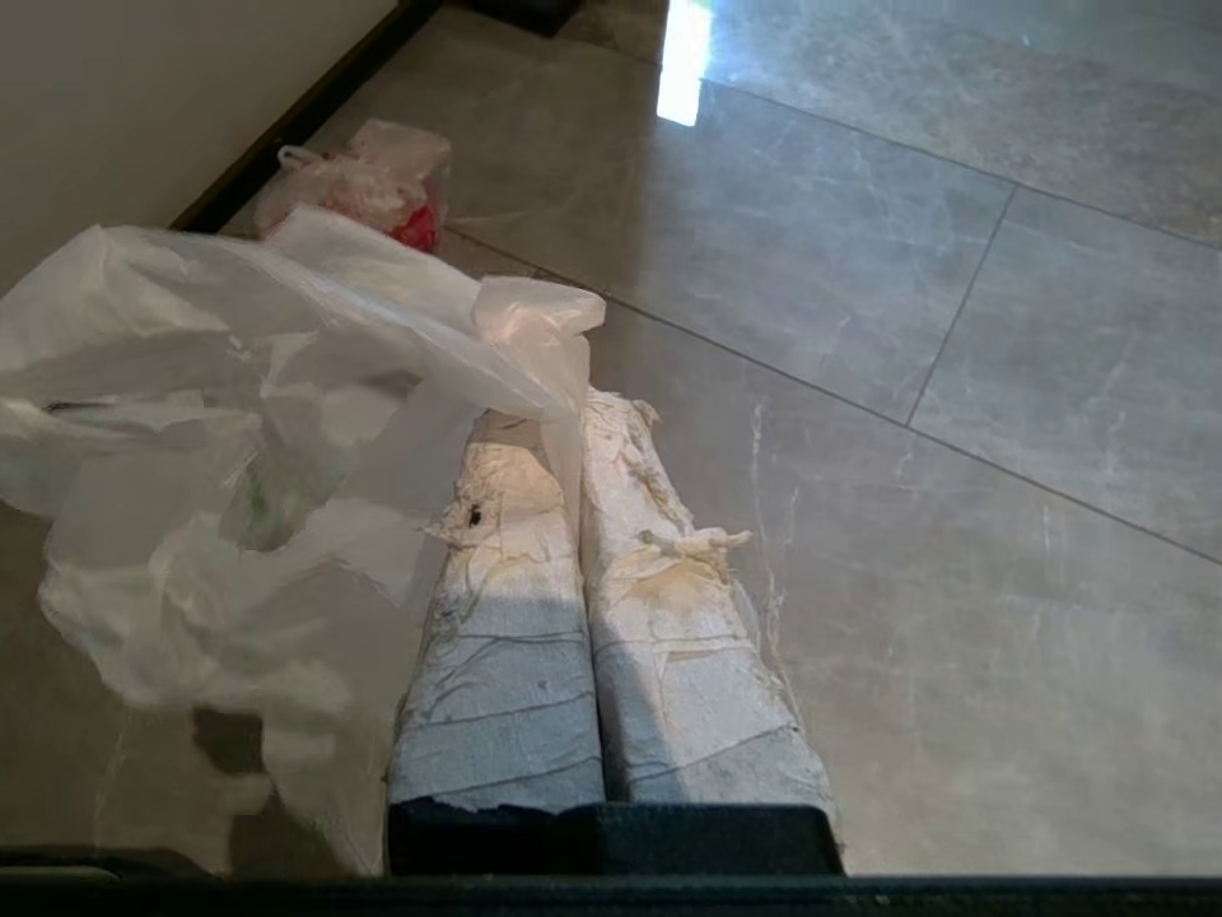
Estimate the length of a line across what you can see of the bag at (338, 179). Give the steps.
Actual span: about 17.4 cm
Edge pixels: (279, 174), (443, 189)
Apparent span = sqrt((443 - 279)^2 + (189 - 174)^2) = 165 px
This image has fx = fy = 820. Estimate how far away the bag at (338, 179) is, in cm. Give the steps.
Depth = focal length * actual span / apparent span = 820 * 17.4 / 165 = 86.5 cm
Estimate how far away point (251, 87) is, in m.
0.932
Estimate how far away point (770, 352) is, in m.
0.839
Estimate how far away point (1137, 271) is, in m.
0.856
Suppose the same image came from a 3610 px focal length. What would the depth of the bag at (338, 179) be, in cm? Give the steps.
Depth = focal length * actual span / apparent span = 3610 * 17.4 / 165 = 380.7 cm
